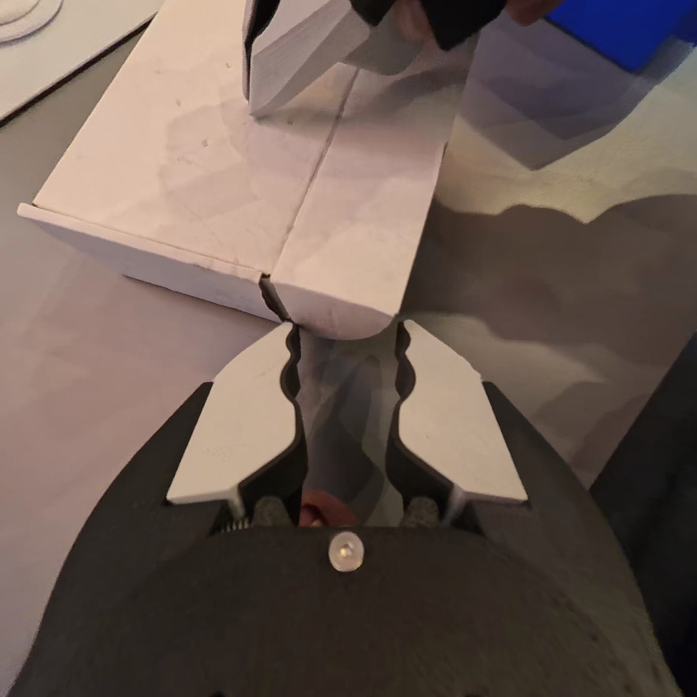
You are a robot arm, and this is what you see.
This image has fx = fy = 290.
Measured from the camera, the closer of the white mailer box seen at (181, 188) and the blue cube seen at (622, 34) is the white mailer box.
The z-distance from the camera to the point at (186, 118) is thirteen centimetres.
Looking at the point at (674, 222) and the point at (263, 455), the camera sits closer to the point at (263, 455).
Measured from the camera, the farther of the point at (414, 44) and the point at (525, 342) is the point at (525, 342).
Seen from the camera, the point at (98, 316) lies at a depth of sixteen centimetres.
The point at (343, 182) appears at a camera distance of twelve centimetres.
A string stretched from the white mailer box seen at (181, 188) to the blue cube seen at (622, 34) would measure thirty-one centimetres.
